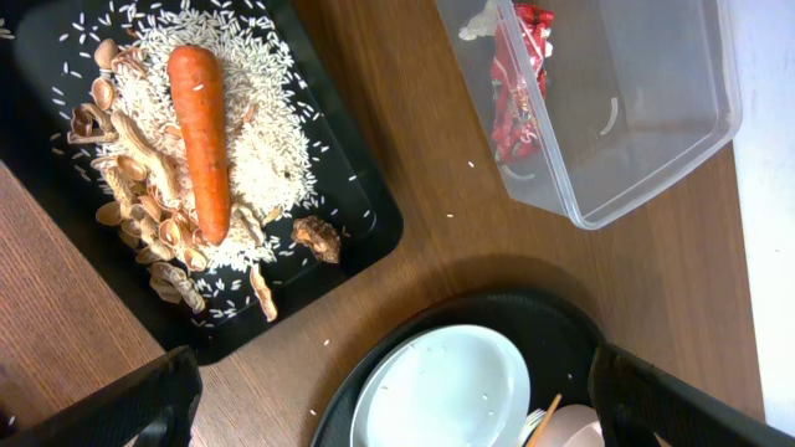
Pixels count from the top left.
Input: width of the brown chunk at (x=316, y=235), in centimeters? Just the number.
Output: 2.4
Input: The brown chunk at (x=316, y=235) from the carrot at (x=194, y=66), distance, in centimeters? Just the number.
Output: 13.7
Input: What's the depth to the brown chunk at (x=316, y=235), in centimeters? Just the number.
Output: 30.7
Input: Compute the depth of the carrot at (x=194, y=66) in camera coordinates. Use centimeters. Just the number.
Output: 24.9
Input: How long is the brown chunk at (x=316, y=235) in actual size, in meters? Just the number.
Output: 0.041
